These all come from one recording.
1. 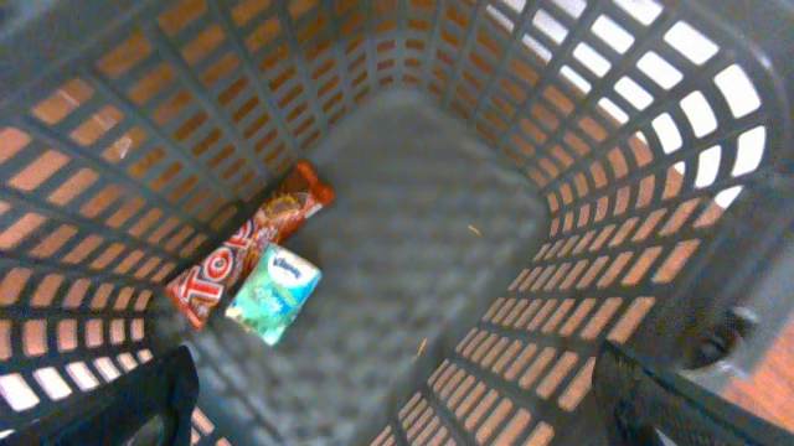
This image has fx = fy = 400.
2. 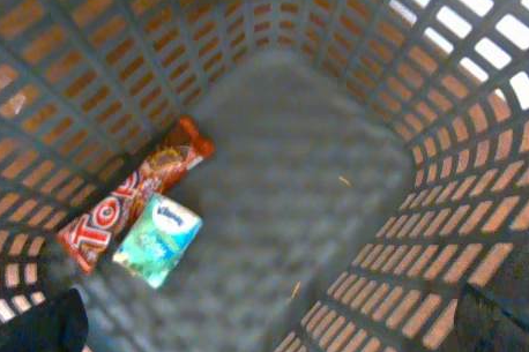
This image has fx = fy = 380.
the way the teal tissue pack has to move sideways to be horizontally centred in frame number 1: right.
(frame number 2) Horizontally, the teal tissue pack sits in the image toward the left.
